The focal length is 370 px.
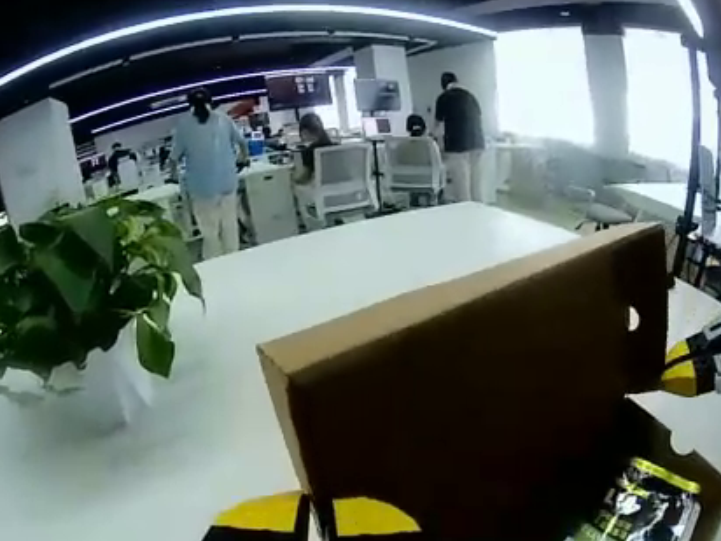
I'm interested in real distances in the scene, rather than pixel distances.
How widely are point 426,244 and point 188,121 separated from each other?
85.71 inches

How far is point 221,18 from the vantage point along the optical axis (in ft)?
10.968

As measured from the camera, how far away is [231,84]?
5.428 m

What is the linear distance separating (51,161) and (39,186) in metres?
0.377

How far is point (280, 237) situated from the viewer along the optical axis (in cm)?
310.9

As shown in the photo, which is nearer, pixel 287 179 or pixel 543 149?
pixel 287 179

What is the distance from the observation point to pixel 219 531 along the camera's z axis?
7.0cm

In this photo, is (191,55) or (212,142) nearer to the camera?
(212,142)

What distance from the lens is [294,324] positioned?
1.963ft

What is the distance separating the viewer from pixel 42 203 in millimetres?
3590

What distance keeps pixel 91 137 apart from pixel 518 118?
21.581 ft

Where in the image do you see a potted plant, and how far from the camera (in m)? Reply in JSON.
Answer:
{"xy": [74, 295], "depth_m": 0.257}

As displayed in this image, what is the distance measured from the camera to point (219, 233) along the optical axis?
2.649 m

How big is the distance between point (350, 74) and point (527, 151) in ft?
10.766

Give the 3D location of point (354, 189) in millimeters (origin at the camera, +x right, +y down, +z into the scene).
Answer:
(-38, -615, 2778)

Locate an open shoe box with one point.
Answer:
(476,391)

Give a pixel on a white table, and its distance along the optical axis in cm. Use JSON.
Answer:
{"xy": [56, 513], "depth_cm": 23.8}

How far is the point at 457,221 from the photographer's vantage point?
1084 millimetres

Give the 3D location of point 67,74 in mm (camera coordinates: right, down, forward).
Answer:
(-3608, -2770, 3148)

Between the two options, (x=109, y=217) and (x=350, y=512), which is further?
(x=109, y=217)
